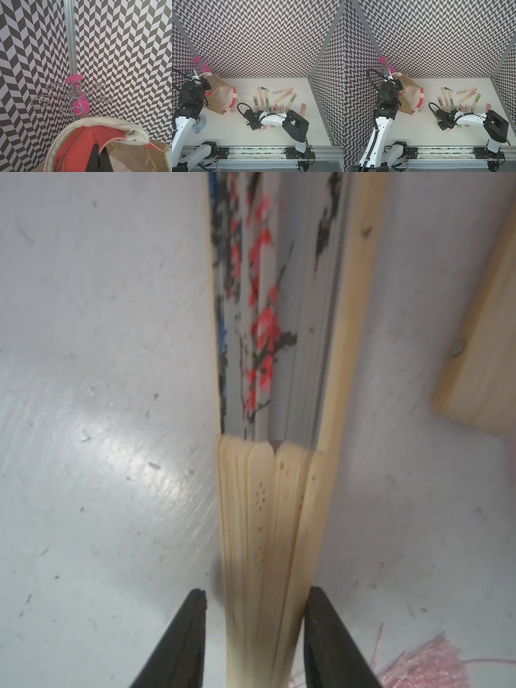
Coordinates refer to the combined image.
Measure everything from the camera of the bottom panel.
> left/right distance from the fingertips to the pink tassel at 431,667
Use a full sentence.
For the fingers to line up with the pink tassel at 431,667, the hand should shift 0.076 meters right.
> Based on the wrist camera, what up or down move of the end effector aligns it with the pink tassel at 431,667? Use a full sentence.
To line the gripper up with the pink tassel at 431,667 in its own frame, it must move 0.033 meters down.
